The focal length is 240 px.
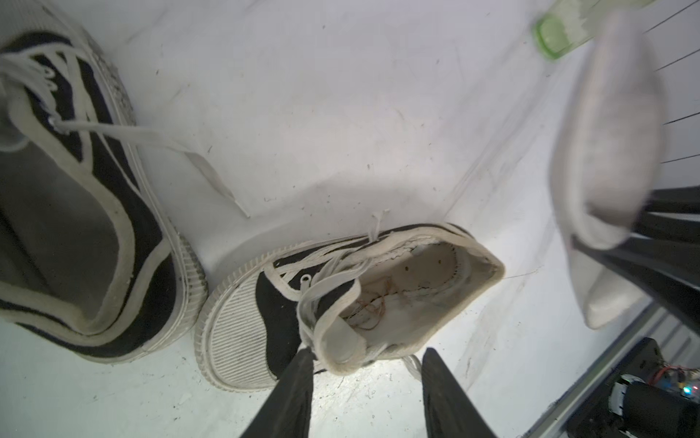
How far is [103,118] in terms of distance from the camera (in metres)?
0.154

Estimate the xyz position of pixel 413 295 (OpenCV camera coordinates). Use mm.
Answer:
(48, 65, 225)

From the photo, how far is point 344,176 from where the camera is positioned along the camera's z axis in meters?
0.241

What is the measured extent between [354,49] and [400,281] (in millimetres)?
225

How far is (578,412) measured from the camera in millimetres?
311

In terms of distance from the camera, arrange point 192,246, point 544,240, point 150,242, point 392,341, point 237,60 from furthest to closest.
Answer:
point 544,240, point 237,60, point 192,246, point 392,341, point 150,242

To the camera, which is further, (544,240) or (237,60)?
(544,240)

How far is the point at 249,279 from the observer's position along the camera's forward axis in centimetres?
17.6

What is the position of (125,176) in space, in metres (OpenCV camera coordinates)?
(-0.145, -0.025, 0.151)

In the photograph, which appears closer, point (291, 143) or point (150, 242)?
point (150, 242)

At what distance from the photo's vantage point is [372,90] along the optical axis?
258 mm

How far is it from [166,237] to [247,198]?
0.067 m

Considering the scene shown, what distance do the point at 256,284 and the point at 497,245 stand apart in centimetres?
26.4

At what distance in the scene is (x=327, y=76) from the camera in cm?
24.4

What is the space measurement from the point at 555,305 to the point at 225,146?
412 mm

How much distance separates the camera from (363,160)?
24.8 centimetres

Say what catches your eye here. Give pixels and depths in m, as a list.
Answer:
- black-and-white sneaker [378, 291]: 0.223 m
- marble bench [341, 113]: 0.245 m

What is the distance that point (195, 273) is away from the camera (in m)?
0.180
